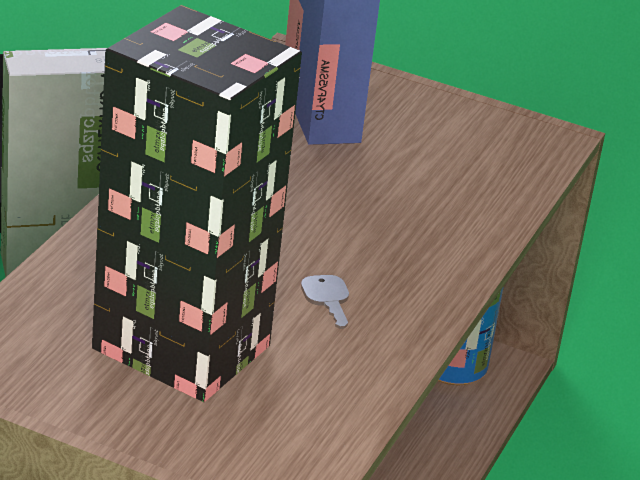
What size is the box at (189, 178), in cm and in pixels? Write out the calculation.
Real span ≈ 20.7 cm
Endpoints: (167, 384), (207, 15)
Span in the image = √((207 − 167)² + (384 − 15)²) = 371 px
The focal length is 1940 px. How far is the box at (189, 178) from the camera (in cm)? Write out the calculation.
Depth = focal length × real span ÷ span in the image = 1940 × 20.7 ÷ 371 = 108.2 cm
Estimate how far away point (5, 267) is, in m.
1.505
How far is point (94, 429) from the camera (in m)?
1.049
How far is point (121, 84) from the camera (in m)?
1.005
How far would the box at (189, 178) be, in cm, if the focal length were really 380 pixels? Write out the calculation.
Depth = focal length × real span ÷ span in the image = 380 × 20.7 ÷ 371 = 21.2 cm
